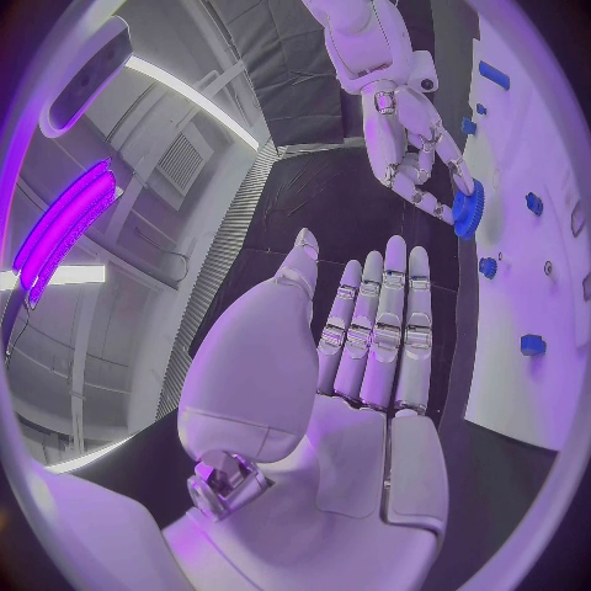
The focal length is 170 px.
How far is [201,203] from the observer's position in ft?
5.754

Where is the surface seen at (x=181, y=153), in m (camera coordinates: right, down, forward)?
(-1.446, -1.428, 1.505)

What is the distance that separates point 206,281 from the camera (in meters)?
1.391

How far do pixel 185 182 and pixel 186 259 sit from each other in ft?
2.773

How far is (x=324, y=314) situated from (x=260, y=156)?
5.711ft

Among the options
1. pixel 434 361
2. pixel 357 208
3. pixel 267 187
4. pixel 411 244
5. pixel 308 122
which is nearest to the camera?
pixel 434 361

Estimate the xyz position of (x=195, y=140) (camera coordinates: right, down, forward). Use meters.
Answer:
(-1.338, -1.625, 1.591)

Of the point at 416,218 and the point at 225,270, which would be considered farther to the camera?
the point at 225,270

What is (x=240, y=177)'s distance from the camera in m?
1.744

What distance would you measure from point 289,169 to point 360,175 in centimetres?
59.3

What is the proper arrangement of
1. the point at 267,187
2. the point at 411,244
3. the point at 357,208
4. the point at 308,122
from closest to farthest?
the point at 411,244 → the point at 357,208 → the point at 308,122 → the point at 267,187

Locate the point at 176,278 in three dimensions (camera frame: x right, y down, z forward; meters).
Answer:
(-1.354, -0.156, 1.588)

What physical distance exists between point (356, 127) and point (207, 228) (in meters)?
1.634

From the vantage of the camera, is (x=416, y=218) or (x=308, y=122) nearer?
(x=416, y=218)

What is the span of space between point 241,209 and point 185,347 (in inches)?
44.74

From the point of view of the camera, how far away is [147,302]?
149.2cm

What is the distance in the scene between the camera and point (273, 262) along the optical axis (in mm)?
992

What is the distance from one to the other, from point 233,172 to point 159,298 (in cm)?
150.6

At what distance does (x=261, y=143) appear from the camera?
1866 millimetres

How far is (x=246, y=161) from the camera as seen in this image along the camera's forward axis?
5.944ft

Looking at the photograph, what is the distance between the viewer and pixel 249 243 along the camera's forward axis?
1.161 metres

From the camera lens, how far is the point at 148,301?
150.0 centimetres

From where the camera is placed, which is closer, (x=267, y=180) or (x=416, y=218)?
(x=416, y=218)
